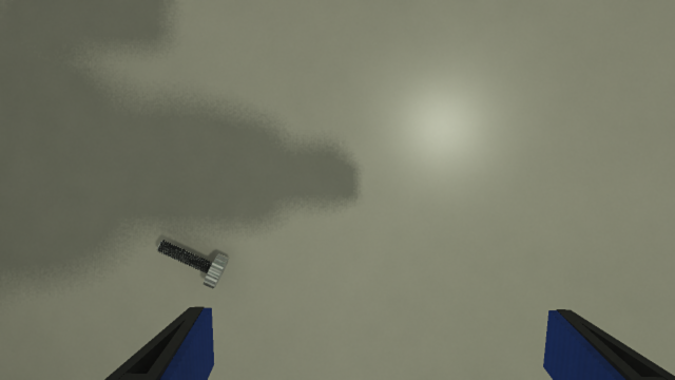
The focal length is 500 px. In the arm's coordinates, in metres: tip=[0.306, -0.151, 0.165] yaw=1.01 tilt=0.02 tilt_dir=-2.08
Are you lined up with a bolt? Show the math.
Bolt: at (196, 262)
Spot straight below the gripper: (359, 190)
Error right in the picture ≈ -0.090 m
Error up in the picture ≈ -0.039 m
Picture right, in the arm's axes = (cos(yaw), sin(yaw)) = (cos(1.01), sin(1.01)) = (0.532, 0.847)
Picture up, in the arm's axes = (-sin(yaw), cos(yaw)) = (-0.847, 0.532)
Move = error right × picture right + error up × picture up = -0.090 × (0.532, 0.847) + (-0.039) × (-0.847, 0.532) = (-0.015, -0.097) m
Goal = tip + move = (0.306, -0.151) + (-0.015, -0.097) = (0.291, -0.248) m
Length of the move = √((-0.015)² + (-0.097)²) = 0.098 m
Lined up (within 0.02 m)? 0.098 ≥ 0.02, so no
